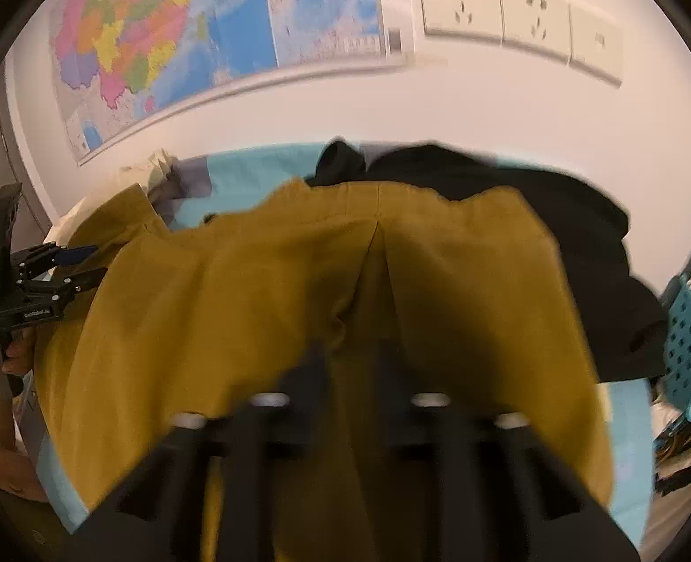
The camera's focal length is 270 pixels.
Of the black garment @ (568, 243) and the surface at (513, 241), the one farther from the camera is the black garment @ (568, 243).
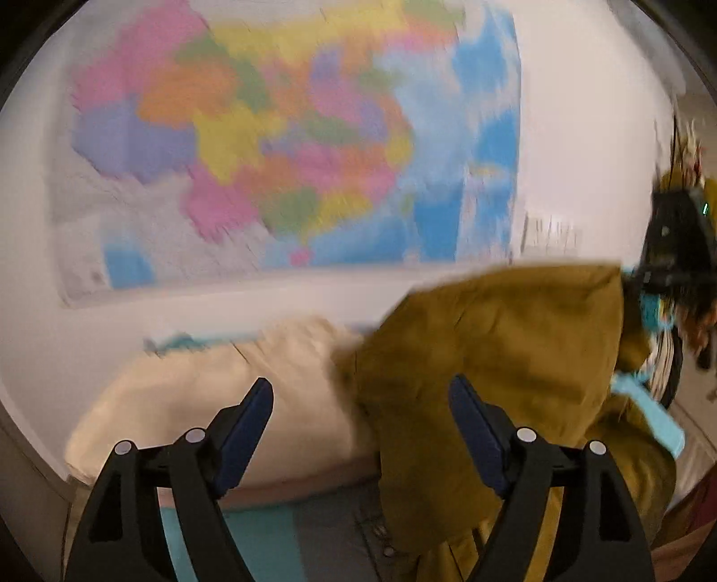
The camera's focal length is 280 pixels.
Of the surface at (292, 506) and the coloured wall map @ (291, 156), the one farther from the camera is the coloured wall map @ (291, 156).
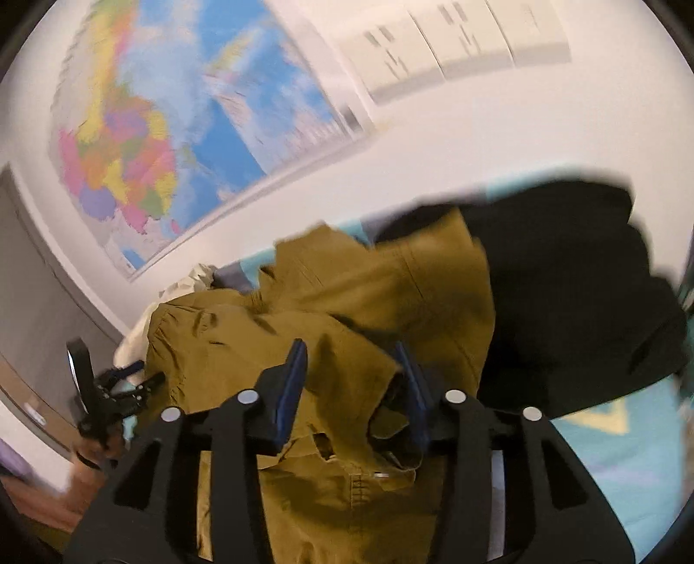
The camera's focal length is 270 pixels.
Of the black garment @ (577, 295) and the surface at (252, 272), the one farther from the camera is the surface at (252, 272).
